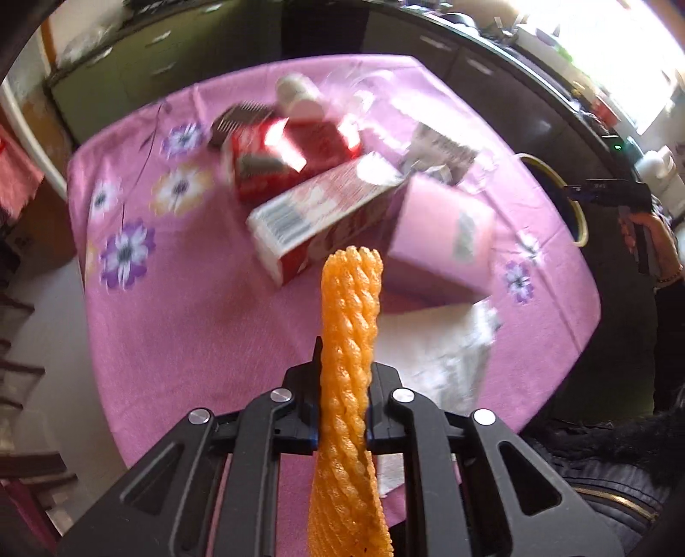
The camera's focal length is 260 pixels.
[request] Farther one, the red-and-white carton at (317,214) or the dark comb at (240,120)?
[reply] the dark comb
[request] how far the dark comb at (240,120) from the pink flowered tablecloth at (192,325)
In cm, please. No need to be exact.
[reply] 20 cm
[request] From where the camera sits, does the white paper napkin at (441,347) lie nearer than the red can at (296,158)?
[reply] yes
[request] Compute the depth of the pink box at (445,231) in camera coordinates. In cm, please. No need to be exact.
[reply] 16 cm
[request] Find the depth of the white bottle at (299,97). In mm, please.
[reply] 227 mm
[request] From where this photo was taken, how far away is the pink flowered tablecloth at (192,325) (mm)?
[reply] 169 mm
